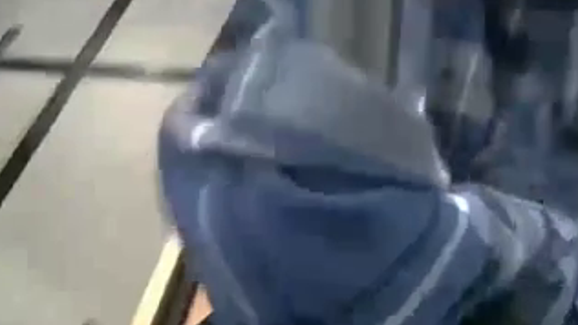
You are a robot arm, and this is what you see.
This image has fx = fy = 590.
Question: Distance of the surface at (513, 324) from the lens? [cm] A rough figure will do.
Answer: ~8 cm

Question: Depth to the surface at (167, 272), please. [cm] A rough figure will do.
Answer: ~48 cm

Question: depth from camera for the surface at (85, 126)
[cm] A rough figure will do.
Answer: ~166 cm

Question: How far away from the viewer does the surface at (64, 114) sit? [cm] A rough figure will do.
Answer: ~170 cm

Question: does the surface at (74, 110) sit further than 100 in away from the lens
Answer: No

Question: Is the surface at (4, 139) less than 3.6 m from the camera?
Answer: Yes

